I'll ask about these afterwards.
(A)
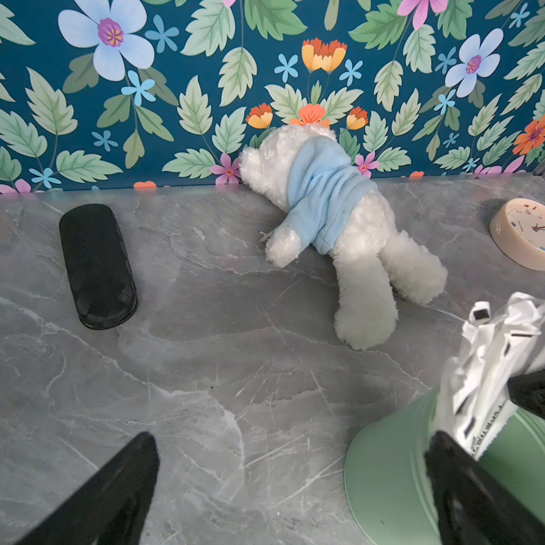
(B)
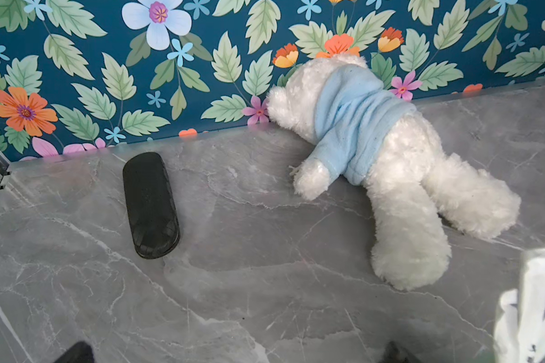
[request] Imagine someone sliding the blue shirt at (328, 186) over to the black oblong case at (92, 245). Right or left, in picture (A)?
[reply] left
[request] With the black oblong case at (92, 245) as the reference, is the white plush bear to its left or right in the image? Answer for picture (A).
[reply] right
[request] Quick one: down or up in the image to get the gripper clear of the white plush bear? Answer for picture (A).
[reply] down
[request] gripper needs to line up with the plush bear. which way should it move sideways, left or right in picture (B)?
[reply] right
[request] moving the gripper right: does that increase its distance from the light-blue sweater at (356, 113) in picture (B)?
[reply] no
